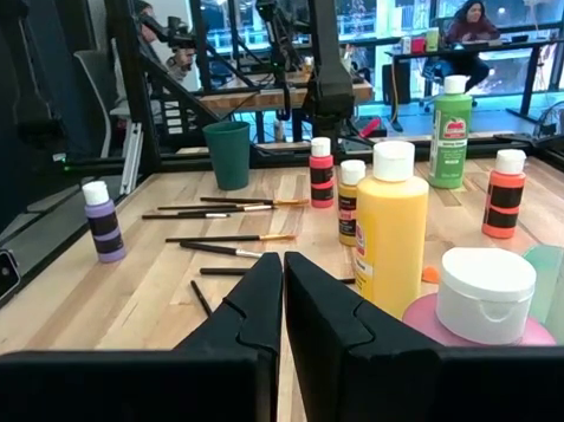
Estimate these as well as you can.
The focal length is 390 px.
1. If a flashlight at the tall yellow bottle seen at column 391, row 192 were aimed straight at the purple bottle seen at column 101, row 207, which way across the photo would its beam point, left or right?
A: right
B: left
B
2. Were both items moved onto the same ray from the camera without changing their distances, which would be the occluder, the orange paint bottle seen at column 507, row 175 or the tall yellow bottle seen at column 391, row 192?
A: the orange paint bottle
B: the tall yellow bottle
B
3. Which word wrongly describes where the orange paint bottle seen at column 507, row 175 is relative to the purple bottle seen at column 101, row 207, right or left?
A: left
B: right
A
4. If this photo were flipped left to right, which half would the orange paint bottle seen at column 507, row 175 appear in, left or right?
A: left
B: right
A
